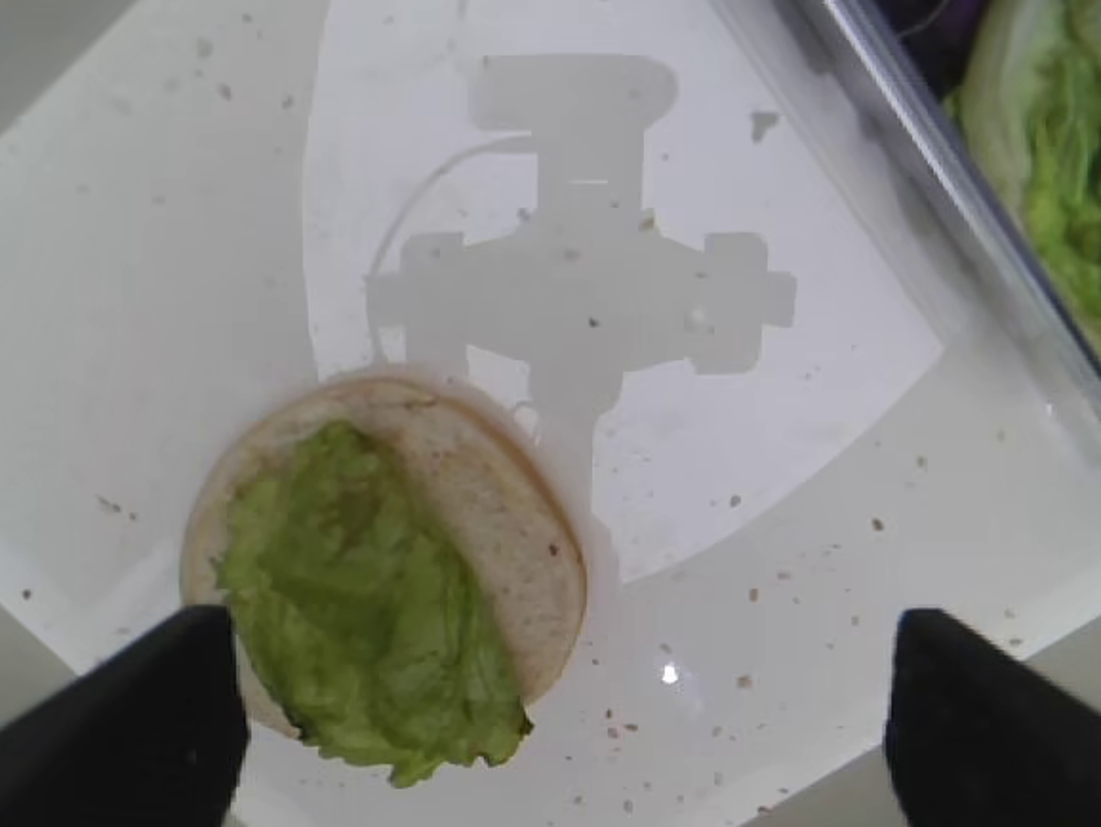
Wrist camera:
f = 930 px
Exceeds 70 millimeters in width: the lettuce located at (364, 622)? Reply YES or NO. NO.
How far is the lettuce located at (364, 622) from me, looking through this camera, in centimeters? Around 19.7 centimeters.
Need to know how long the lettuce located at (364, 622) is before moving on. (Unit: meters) Around 0.076 meters.
